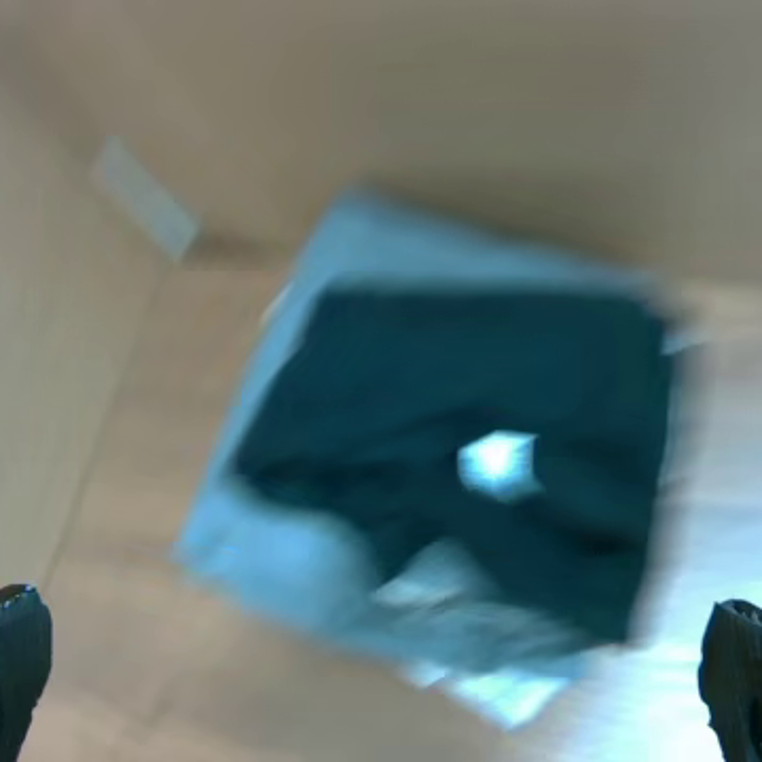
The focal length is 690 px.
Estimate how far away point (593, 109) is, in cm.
35.8
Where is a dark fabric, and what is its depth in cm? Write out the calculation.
Pixel: (422, 371)
Edge pixels: (280, 371), (657, 482)
Size in pixels = √((657 − 280)² + (482 − 371)²) = 393 px
Physical size ≈ 22.4 cm
Distance = focal length × physical size / size in pixels = 690 × 22.4 / 393 = 39.3 cm
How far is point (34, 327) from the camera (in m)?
0.513
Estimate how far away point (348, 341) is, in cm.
41.9
